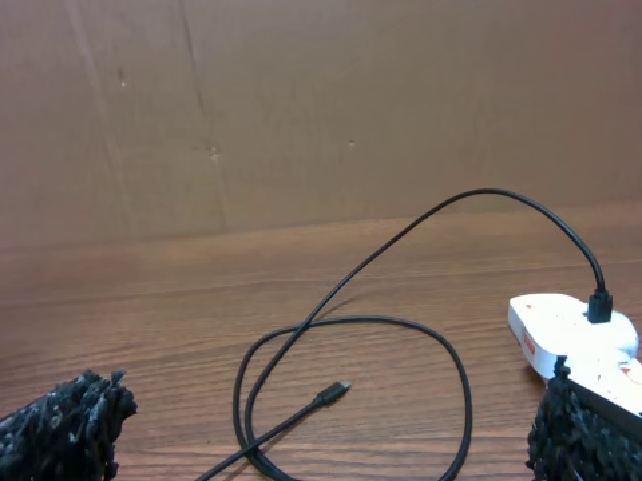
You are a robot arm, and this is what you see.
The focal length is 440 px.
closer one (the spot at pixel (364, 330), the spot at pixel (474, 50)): the spot at pixel (364, 330)
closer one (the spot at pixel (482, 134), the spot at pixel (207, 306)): the spot at pixel (207, 306)
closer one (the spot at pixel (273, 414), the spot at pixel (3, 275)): the spot at pixel (273, 414)
